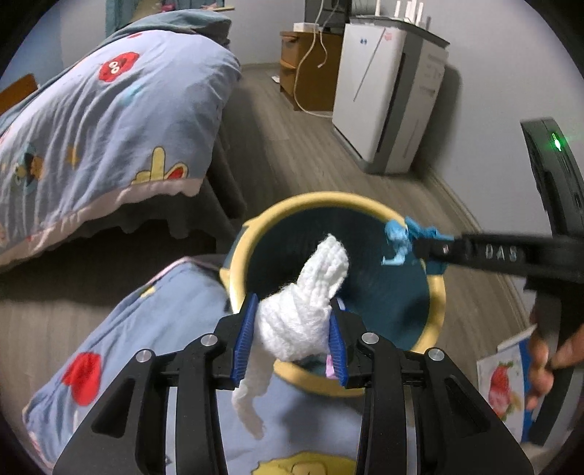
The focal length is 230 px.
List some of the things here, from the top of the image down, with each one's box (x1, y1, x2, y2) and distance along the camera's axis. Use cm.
white air purifier: [332, 16, 449, 174], 49.4 cm
brown wooden cabinet: [280, 31, 342, 111], 103.2 cm
yellow-rimmed dark bucket: [220, 192, 446, 396], 30.1 cm

